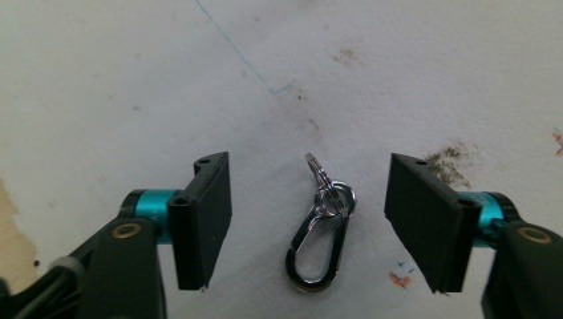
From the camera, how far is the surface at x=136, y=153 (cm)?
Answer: 14.4 cm
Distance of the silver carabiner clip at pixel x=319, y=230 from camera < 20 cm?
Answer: yes
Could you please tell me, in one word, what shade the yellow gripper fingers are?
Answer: Black
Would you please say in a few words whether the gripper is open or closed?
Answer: Open, gripping nothing
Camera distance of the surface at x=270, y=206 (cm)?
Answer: 13.4 cm
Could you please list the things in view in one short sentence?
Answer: A metal clip with a small ring lies on a marked white surface between two black gripper fingers.
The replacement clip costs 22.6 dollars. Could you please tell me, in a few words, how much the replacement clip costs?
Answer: 22.6 dollars
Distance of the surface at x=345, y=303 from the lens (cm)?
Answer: 12.3 cm
